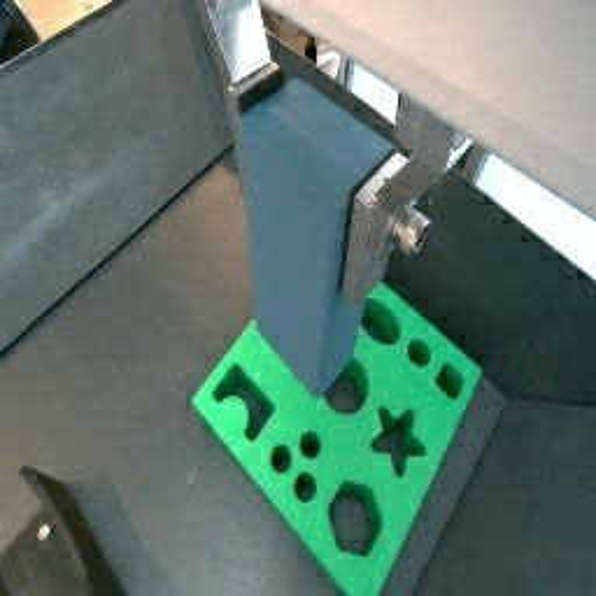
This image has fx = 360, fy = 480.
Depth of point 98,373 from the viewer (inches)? 18.0
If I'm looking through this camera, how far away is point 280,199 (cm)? 13.4
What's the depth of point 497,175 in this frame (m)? 0.466
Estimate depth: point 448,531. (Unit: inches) 15.0
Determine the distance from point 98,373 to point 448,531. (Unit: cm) 43.1
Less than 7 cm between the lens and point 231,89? No.
